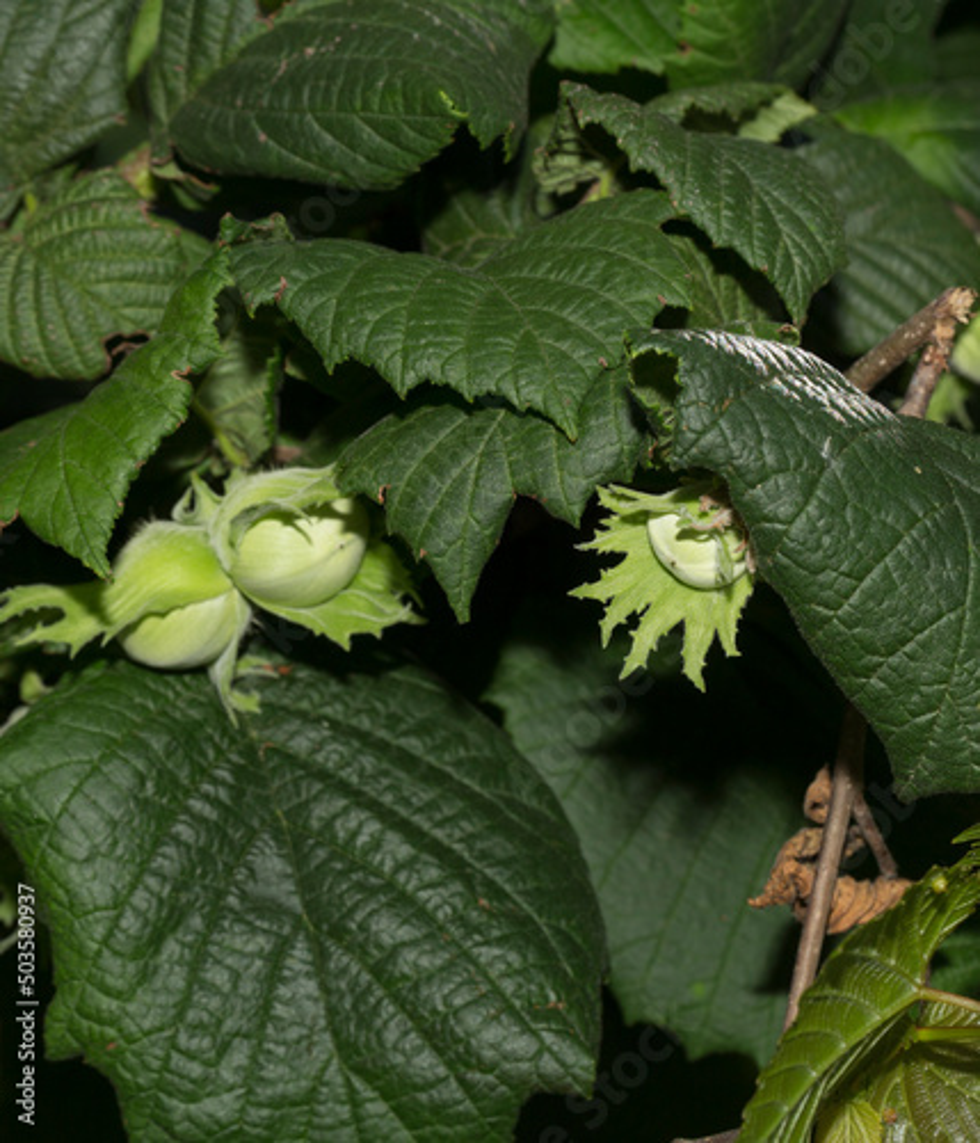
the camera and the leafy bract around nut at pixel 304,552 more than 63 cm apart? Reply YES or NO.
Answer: NO.
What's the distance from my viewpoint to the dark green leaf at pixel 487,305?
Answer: 25.1 cm.
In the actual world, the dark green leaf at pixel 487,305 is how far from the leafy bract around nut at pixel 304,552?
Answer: 4.3 cm.
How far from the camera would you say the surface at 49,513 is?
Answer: 24.7 cm.
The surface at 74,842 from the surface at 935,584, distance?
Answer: 12.2 cm.
